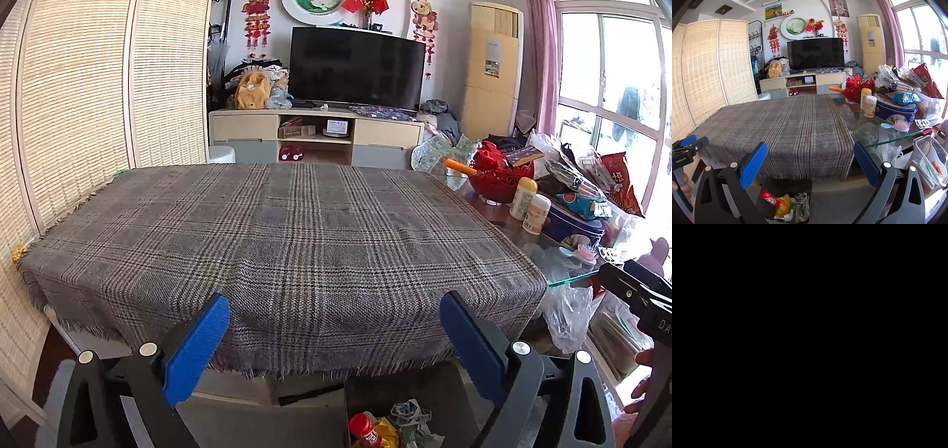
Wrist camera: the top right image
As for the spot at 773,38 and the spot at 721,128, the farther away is the spot at 773,38.
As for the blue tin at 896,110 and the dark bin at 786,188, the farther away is the dark bin.
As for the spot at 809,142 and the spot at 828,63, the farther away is the spot at 828,63.
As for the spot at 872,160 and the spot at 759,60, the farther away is the spot at 759,60.
